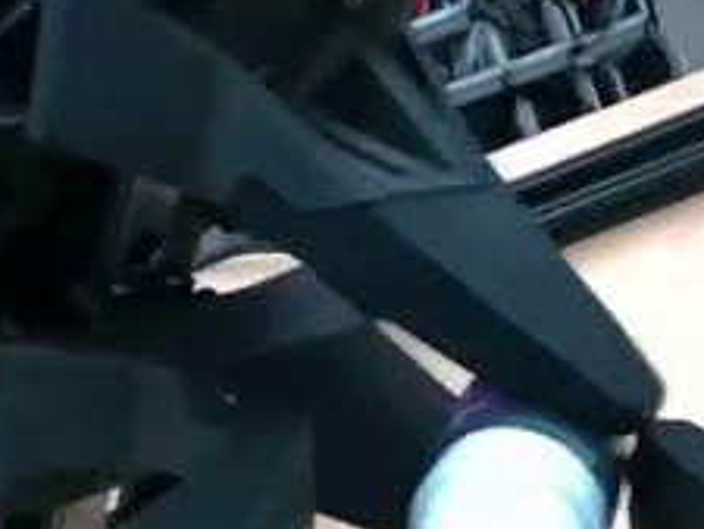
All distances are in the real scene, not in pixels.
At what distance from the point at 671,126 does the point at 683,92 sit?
0.089 m

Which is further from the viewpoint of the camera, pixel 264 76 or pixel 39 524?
pixel 39 524

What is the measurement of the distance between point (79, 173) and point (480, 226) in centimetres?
6.0

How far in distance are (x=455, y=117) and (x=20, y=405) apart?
0.234ft

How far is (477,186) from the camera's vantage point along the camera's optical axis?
0.126 m

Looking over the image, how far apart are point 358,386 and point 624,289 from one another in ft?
1.285

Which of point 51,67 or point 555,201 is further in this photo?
point 555,201

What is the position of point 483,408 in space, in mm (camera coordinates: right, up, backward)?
(14, -16, -109)

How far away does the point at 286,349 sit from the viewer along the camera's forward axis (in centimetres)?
14.3

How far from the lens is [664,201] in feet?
1.854

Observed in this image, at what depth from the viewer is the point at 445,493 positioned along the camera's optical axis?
0.094 m

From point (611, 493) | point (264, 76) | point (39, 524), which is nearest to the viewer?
point (611, 493)

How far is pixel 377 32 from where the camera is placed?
0.480ft

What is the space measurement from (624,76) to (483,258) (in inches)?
91.86

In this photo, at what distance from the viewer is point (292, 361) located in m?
0.141

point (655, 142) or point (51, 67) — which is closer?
point (51, 67)

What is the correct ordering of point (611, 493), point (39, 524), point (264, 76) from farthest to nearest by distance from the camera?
point (39, 524), point (264, 76), point (611, 493)

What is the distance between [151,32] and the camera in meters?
0.116

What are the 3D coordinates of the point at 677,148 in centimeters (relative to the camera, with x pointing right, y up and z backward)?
(19.1, 6.8, -58.8)

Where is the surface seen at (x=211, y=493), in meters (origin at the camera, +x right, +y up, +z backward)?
(-0.012, -0.019, -0.083)

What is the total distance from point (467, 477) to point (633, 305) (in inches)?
16.20

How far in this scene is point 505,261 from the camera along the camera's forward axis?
0.381 feet

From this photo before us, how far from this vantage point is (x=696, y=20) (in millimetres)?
3176
